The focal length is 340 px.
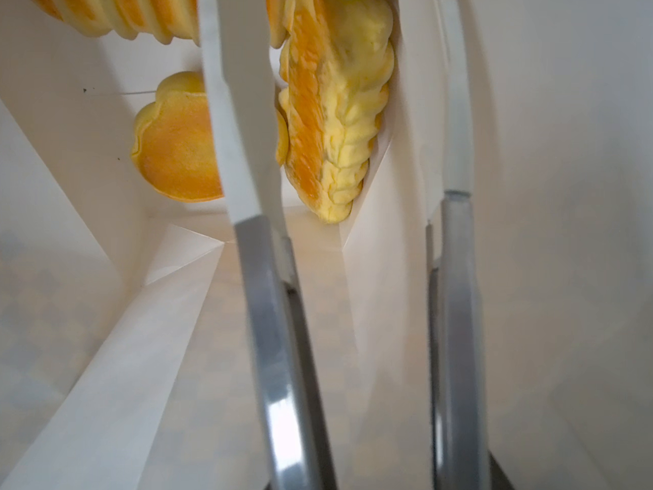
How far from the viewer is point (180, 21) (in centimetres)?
17.3

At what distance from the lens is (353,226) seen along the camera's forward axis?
9.24 inches

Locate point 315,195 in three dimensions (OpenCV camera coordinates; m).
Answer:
(-0.005, -0.029, 0.225)

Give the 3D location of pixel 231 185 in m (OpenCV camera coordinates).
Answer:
(-0.018, -0.011, 0.074)

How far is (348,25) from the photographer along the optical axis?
14.1 cm

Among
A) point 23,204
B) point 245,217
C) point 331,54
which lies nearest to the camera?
point 245,217

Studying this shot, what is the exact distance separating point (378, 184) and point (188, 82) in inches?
4.65

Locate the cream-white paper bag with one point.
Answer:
(46, 331)

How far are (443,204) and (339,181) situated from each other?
0.470 feet

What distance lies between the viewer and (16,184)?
0.653 ft

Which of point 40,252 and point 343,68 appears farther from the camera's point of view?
point 40,252

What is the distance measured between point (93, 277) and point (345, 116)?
0.176 metres

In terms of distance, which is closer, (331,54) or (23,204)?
(331,54)

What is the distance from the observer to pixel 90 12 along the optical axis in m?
0.173

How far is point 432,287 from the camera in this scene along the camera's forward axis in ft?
0.224

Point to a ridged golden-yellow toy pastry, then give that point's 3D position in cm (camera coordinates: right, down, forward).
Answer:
[337, 93], at (0.6, -6.4, 15.9)

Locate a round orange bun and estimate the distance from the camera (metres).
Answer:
(178, 145), 0.223 metres

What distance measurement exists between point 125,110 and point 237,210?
212mm

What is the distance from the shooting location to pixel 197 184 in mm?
234

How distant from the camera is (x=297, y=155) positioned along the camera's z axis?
0.207 m
